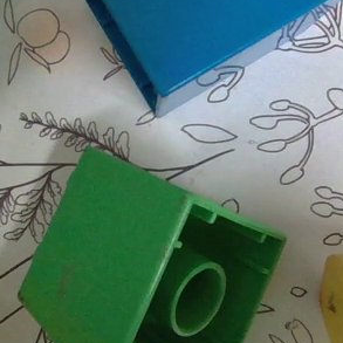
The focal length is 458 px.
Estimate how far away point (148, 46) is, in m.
0.069
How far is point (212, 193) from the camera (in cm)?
9.7
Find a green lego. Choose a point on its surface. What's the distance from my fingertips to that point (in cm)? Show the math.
Where the fingertips would meet: pixel (143, 282), depth ≈ 9.4 cm
Green lego: pixel (149, 291), depth ≈ 6.5 cm
Forward = object depth - fingertip depth = 6.5 - 9.4 = -2.9 cm
Right of the fingertips ≈ 0.0 cm
Down from the fingertips ≈ -0.9 cm
Straight-line distance = sqrt(forward^2 + right^2 + down^2) = sqrt((-2.9)^2 + 0.0^2 + (-0.9)^2) = 3.0 cm
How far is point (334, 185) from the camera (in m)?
0.097
